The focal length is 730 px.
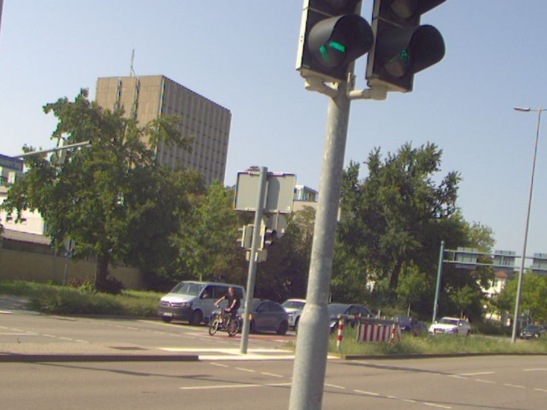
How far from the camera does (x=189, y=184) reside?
45.3m

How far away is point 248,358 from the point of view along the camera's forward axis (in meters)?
17.0

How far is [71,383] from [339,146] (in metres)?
7.55

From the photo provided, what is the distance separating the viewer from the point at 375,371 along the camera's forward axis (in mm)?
16885

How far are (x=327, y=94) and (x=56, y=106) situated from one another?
150ft

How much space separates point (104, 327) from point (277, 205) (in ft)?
30.4

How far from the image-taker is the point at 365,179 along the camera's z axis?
254 feet

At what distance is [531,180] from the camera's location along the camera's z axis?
38431mm

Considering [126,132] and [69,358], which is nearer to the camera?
[69,358]

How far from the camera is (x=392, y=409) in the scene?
1081cm

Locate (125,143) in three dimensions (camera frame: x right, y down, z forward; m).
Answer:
(-9.46, -3.67, 47.36)

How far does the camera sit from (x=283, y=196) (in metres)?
18.7

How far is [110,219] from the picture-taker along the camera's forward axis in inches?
1588

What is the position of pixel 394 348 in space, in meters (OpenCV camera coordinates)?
(3.79, 4.33, 22.67)

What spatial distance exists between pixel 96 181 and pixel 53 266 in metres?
14.5

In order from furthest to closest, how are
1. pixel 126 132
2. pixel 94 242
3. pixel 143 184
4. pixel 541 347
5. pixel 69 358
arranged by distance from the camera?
pixel 126 132
pixel 94 242
pixel 143 184
pixel 541 347
pixel 69 358

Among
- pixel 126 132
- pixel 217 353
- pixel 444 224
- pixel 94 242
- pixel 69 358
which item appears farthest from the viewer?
pixel 444 224

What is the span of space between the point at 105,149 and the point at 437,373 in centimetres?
3198

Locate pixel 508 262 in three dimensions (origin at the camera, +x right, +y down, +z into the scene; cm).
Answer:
(2032, 486, 6388)

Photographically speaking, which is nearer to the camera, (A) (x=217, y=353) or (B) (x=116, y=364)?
(B) (x=116, y=364)

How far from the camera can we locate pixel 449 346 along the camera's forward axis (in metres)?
26.4

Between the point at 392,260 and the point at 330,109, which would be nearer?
the point at 330,109

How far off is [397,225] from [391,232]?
8.25 ft
